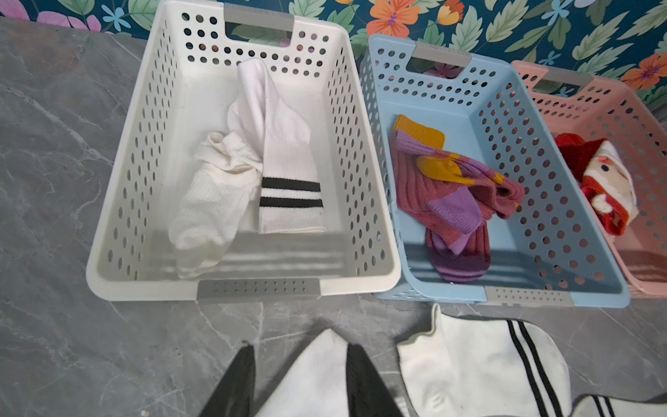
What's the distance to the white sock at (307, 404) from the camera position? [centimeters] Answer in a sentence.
The camera is separated from the white sock at (307, 404) by 22.5 cm.

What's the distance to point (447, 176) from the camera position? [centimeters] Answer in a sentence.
The camera is separated from point (447, 176) by 29.2 cm.

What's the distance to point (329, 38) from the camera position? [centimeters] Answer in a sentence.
The camera is separated from point (329, 38) by 33.8 cm.

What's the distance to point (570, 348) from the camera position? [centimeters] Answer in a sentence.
The camera is separated from point (570, 348) by 33.7 cm.

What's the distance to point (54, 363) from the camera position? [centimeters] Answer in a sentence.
The camera is separated from point (54, 363) by 19.3 cm.

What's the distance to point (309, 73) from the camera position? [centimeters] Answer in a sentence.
The camera is separated from point (309, 73) by 37.3 cm.

